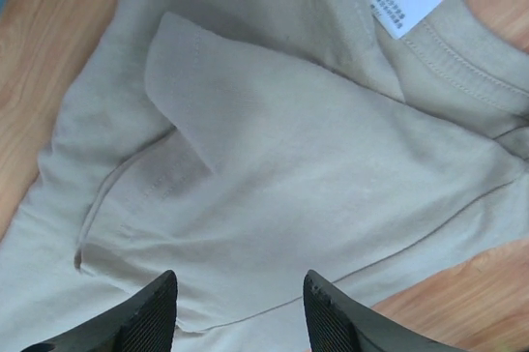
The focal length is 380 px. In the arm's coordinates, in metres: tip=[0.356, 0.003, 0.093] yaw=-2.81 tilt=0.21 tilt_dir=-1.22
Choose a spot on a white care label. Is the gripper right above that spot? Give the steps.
White care label: pixel (396, 14)
Going straight down, the gripper lands at: (242, 185)
Offset right in the picture ≈ 0.065 m
Offset up in the picture ≈ 0.084 m
Picture right, in the arm's axes = (cos(yaw), sin(yaw)) = (cos(-2.81), sin(-2.81)) = (-0.946, -0.326)
Picture up, in the arm's axes = (-sin(yaw), cos(yaw)) = (0.326, -0.946)
Move = offset right * picture right + offset up * picture up = 0.065 * (-0.946, -0.326) + 0.084 * (0.326, -0.946) = (-0.034, -0.101) m
New position = tip + move = (0.356, 0.003) + (-0.034, -0.101) = (0.322, -0.098) m
Length of the move = sqrt((-0.034)^2 + (-0.101)^2) = 0.107 m
Lined up (within 0.02 m)? 0.107 >= 0.02, so no
